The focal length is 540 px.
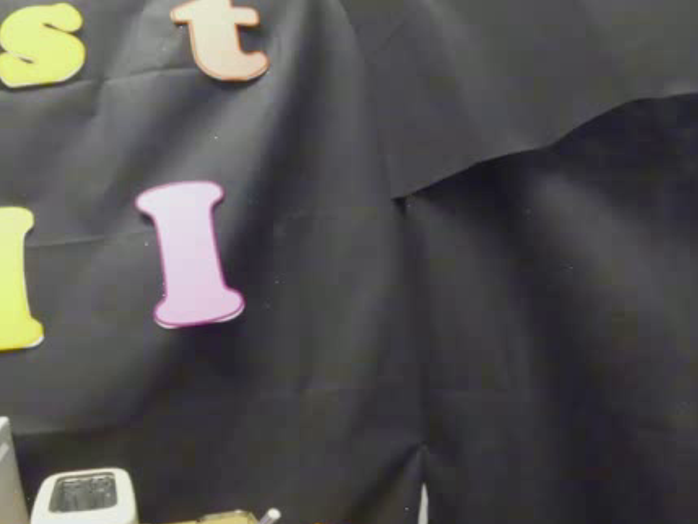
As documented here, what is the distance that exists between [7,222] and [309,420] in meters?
0.746

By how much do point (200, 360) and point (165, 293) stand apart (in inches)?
6.22

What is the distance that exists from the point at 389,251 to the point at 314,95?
41.6 centimetres

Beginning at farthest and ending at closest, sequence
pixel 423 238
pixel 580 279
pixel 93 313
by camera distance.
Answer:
pixel 423 238 → pixel 93 313 → pixel 580 279

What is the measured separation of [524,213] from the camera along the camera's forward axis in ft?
2.658

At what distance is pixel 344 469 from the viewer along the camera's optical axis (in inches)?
39.05

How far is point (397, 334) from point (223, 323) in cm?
35.8

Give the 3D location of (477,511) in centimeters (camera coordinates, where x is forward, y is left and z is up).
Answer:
(87.5, -28.4, -50.2)

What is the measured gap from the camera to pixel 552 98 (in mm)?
727

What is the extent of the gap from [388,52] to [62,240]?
2.705ft

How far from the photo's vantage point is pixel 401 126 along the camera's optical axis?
1068mm

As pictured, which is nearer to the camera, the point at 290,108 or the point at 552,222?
the point at 552,222

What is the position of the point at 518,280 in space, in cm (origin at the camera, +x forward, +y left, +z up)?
(83.2, -28.2, -2.5)

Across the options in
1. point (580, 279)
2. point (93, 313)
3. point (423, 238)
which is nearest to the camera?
point (580, 279)

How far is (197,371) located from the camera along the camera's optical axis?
0.921m

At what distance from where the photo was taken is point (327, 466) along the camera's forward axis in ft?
3.220

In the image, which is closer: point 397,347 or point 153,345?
point 153,345

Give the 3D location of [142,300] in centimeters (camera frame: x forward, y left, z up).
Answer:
(90.3, 37.9, -7.7)

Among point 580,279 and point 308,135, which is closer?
point 580,279

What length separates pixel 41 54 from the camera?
92.4 centimetres

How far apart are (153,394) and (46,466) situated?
259 mm

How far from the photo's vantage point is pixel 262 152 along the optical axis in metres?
1.032

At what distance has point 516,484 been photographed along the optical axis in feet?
2.621
